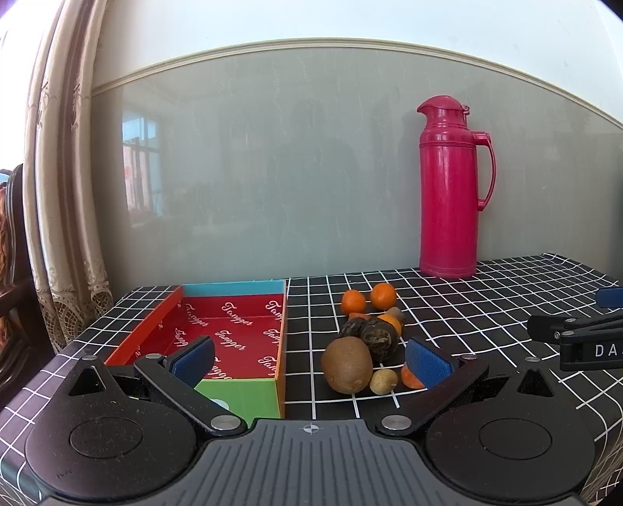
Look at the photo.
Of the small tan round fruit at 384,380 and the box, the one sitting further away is the box.
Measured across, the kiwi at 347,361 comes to 1.9 inches.
